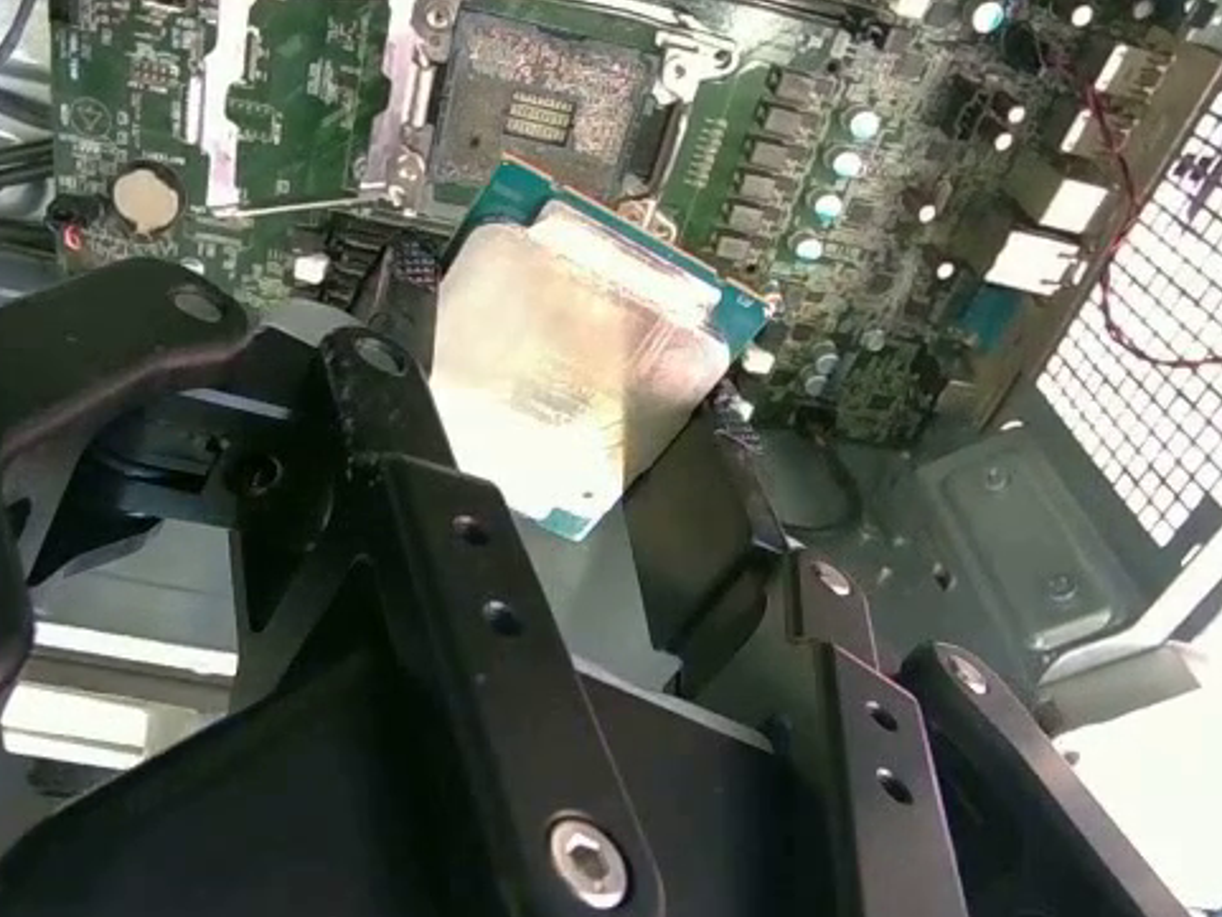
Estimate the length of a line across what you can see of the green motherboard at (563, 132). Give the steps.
True span ≈ 29.5 cm
Opposite edges: (59, 132), (1058, 132)
Span in pixels = 1058 - 59 = 999 px
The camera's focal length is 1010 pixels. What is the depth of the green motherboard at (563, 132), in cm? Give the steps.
Distance = focal length · true span / span in pixels = 1010 · 29.5 / 999 = 29.8 cm
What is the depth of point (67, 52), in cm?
29.1
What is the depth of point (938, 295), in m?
0.33
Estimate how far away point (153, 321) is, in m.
0.10
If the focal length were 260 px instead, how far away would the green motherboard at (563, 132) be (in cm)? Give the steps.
Distance = focal length · true span / span in pixels = 260 · 29.5 / 999 = 7.7 cm
